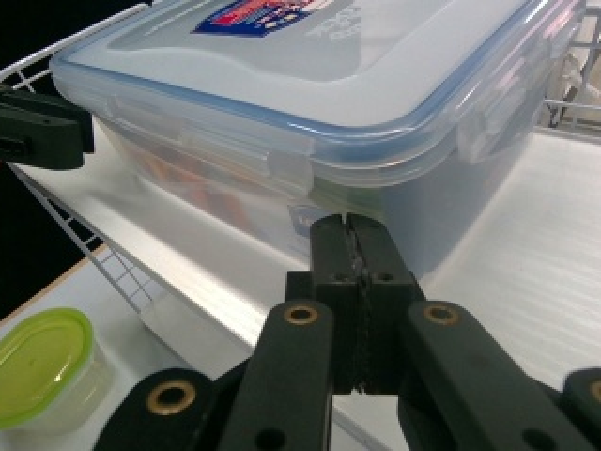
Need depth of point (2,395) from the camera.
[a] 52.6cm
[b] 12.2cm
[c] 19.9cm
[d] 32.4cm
d
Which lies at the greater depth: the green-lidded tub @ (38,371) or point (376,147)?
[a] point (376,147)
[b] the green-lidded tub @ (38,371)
b
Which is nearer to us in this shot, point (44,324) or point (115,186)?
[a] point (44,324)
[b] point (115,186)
b
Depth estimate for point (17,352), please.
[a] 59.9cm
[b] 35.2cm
b
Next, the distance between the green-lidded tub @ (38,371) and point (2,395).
2.9cm.
